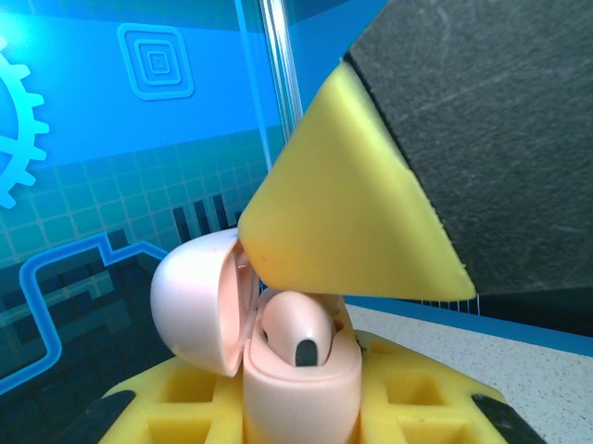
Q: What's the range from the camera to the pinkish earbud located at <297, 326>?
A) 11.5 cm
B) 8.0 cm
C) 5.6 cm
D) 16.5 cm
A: C
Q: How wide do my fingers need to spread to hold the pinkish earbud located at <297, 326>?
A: 1.2 cm.
